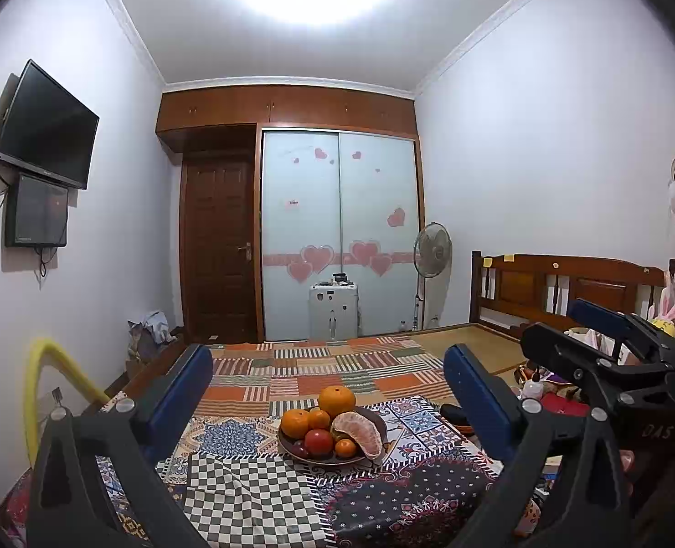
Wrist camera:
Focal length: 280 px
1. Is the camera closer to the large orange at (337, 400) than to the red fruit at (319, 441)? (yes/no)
No
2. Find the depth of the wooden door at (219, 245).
2.79 m.
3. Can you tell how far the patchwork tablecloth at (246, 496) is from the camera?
I'd estimate 0.28 m.
